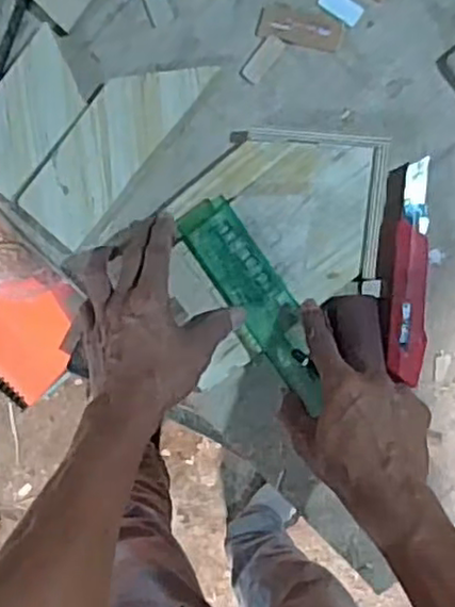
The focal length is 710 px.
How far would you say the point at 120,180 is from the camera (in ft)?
1.993

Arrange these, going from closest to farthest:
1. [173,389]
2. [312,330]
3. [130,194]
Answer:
[173,389]
[312,330]
[130,194]

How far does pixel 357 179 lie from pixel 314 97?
0.082m

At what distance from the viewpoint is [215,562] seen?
1.320 meters

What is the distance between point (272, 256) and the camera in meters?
0.584

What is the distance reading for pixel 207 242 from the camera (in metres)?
0.589

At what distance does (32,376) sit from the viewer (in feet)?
4.310

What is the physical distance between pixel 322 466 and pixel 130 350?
16.1 centimetres

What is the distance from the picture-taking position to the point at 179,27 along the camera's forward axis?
63.0 centimetres

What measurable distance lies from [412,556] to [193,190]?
0.336 meters

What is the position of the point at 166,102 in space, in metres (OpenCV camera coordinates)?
(-0.051, -0.165, 0.611)

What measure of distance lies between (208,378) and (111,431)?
150 millimetres

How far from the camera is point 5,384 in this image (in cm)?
131.8

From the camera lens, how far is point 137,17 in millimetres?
628

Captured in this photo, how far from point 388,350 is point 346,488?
0.152 meters

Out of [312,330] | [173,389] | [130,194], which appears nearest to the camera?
[173,389]

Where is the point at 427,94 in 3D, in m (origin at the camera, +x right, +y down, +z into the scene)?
(0.166, -0.173, 0.627)

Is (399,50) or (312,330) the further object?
(399,50)

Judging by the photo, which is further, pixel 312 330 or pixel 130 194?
pixel 130 194

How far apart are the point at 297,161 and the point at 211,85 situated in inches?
3.79

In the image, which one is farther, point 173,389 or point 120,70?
point 120,70

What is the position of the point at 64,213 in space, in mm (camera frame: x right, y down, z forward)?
(-137, -75, 603)

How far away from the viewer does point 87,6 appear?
62.2cm
